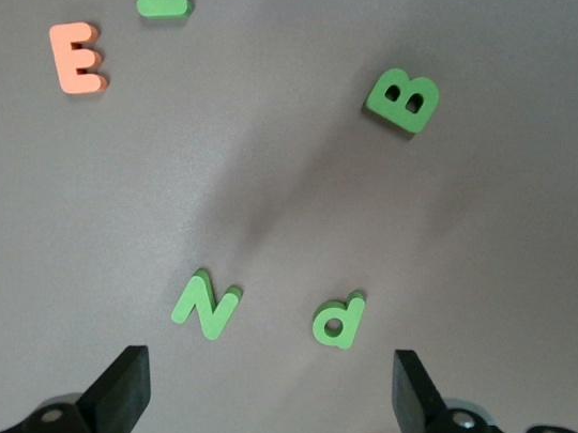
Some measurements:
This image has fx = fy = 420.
Prompt: In the actual world, point (12, 253) is how far from point (23, 404) (millimeters)?
Response: From point (12, 253) to point (23, 404) it is 98 millimetres.

Prompt: What distance is point (490, 165) from the camera at (millimeters)?
Response: The distance between the lens and point (490, 165) is 213 millimetres.

Prompt: Point (12, 253) is how far from the camera (millimeters)?
Response: The depth of point (12, 253) is 233 millimetres.

Prompt: Say the depth of point (55, 335). Give it in millimeters.
Response: Relative to the camera, point (55, 335) sits at a depth of 245 millimetres.

